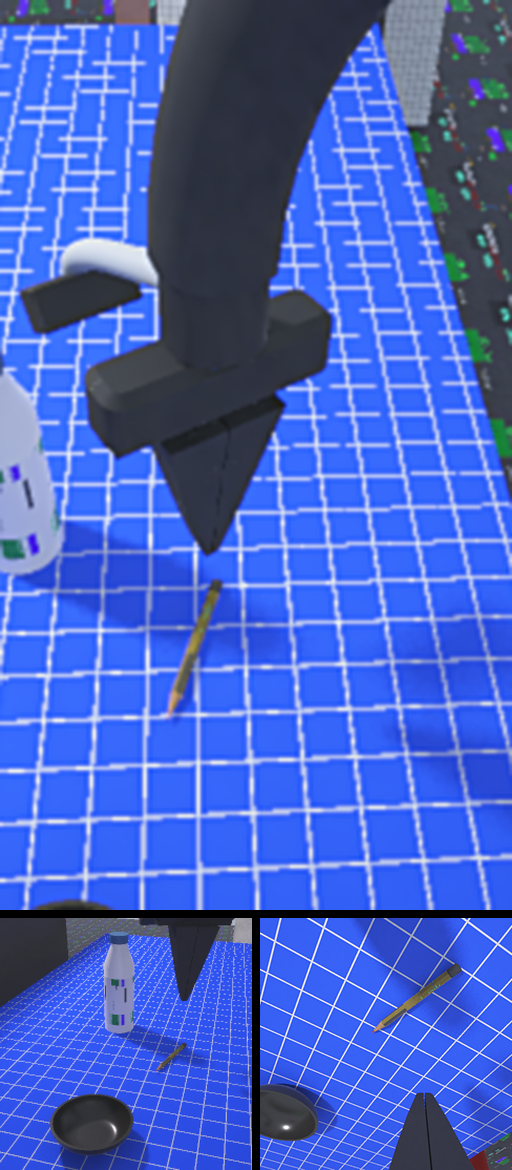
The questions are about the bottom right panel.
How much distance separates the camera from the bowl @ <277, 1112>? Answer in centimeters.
The depth is 30.2 centimeters.
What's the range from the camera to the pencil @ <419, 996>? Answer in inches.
It's 7.3 inches away.
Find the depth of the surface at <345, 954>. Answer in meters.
0.182 meters or so.
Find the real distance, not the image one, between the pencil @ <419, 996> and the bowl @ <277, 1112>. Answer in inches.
About 9.1 inches apart.
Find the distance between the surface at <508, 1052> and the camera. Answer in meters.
Depth: 0.218 meters.
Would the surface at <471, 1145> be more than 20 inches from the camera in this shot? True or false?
false
